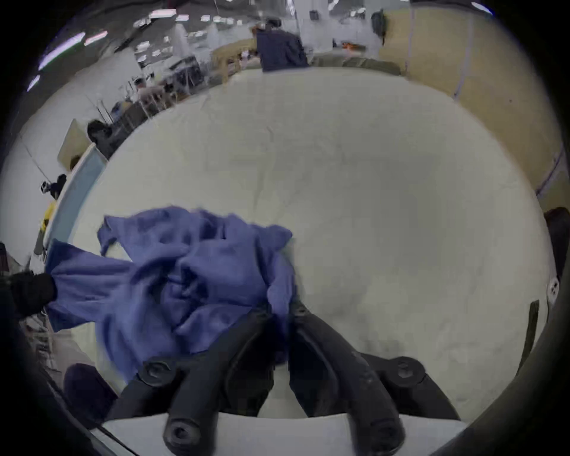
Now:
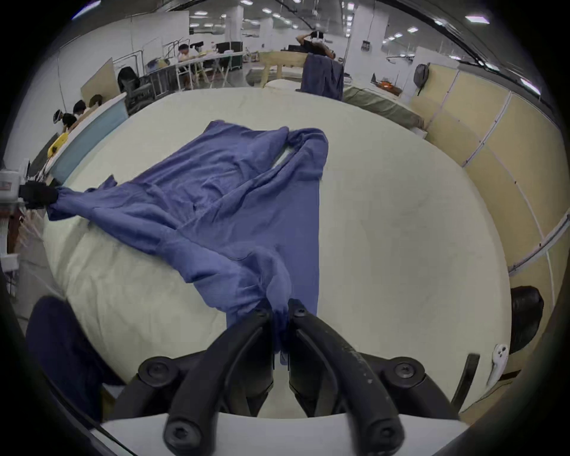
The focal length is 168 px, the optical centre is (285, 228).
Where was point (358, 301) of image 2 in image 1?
[416, 288]
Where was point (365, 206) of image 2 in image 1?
[383, 160]
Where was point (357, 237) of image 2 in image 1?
[388, 202]
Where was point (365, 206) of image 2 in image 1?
[383, 161]
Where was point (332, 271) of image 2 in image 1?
[372, 259]
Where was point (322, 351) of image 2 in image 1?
on the gripper
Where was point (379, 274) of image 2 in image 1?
[430, 242]
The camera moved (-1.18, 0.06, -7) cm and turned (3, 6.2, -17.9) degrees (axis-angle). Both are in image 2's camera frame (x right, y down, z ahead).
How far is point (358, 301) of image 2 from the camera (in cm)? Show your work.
Match in image 1: (416, 288)
Lens distortion: too large to triangulate
Depth ≈ 20.1 cm
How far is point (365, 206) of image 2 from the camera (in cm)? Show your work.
Match in image 1: (383, 161)
Lens distortion: too large to triangulate
Depth ≈ 29.0 cm
